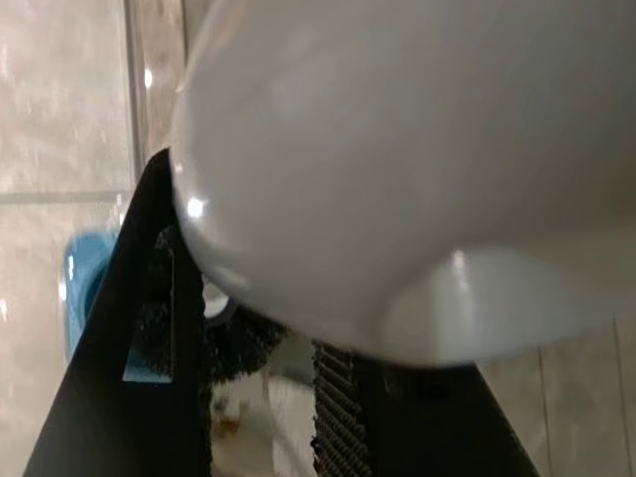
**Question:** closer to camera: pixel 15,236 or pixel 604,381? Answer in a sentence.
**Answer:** It looks like pixel 15,236 is nearer.

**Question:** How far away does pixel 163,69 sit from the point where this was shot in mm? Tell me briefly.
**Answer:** About 598 mm from the camera.

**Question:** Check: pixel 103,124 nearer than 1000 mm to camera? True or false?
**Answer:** True.

